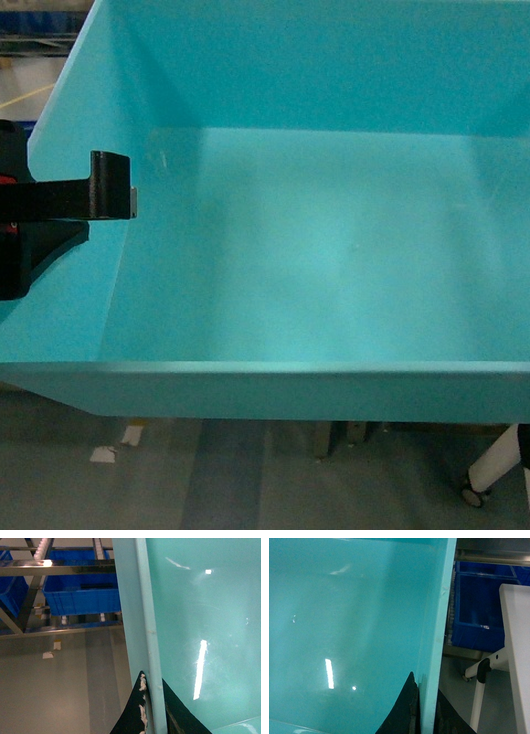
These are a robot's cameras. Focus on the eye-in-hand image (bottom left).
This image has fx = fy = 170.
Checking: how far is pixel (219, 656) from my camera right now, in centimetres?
Looks like 17.7 centimetres.
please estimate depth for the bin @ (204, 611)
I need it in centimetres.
About 17.7 centimetres from the camera.
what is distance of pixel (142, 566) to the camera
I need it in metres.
Estimated at 0.062 metres.
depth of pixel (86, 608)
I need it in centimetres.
Approximately 92.3 centimetres.
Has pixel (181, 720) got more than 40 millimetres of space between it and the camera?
Yes
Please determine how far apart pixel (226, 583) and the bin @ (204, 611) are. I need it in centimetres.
4.2 centimetres
